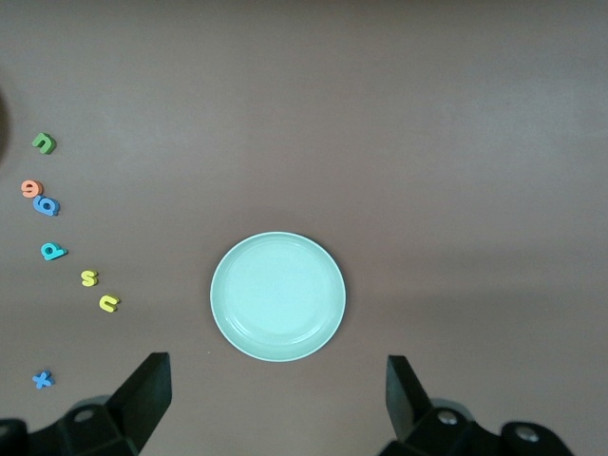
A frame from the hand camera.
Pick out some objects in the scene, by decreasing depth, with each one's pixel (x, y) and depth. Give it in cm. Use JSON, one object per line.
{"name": "yellow letter", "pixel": [108, 302], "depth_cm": 56.5}
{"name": "blue letter", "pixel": [50, 251], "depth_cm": 56.1}
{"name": "turquoise plate", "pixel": [275, 296], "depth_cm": 56.0}
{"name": "yellow letter", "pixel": [89, 277], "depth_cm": 56.0}
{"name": "blue letter", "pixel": [43, 204], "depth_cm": 54.4}
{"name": "orange letter", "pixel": [30, 189], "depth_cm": 54.0}

